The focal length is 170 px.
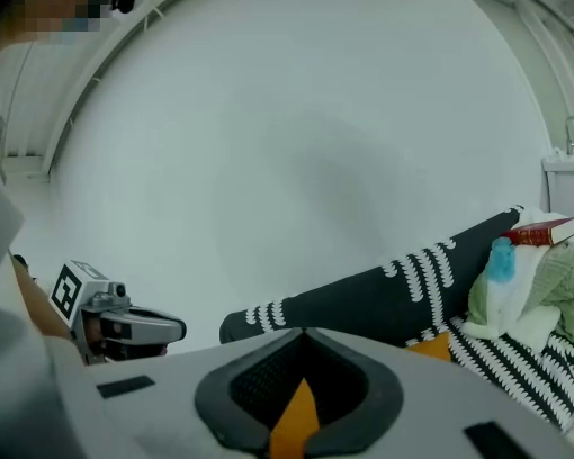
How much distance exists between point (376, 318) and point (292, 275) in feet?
1.198

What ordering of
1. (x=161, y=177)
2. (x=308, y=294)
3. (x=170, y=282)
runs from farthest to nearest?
(x=170, y=282) > (x=161, y=177) > (x=308, y=294)

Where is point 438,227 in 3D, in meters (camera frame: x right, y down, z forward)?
(0.580, -0.014, 0.509)

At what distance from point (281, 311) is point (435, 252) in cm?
63.4

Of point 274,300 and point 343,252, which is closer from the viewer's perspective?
point 343,252

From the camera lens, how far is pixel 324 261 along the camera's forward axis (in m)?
0.632

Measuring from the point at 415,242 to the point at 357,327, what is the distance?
396 millimetres

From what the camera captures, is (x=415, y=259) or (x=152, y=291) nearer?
(x=415, y=259)

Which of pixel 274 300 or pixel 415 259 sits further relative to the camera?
pixel 274 300

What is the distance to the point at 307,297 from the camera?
24.74 inches

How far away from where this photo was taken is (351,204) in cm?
58.2

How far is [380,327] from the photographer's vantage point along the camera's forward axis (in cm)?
51.0

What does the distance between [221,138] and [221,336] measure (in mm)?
873

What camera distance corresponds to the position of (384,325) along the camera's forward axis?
0.507 m

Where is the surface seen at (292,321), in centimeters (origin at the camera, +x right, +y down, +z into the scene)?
(1.4, 35.6, 61.0)

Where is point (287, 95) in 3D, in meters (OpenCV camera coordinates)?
(-0.010, -0.518, 0.568)

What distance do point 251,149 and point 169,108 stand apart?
54.8 cm

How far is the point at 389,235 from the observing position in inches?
22.14

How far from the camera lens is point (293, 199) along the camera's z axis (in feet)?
2.058

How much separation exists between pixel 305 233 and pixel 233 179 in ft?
1.178

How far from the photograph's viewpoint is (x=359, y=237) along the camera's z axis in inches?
23.27

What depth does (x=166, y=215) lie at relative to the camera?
77.4 centimetres

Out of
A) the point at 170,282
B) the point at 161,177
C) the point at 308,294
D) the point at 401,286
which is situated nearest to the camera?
the point at 401,286
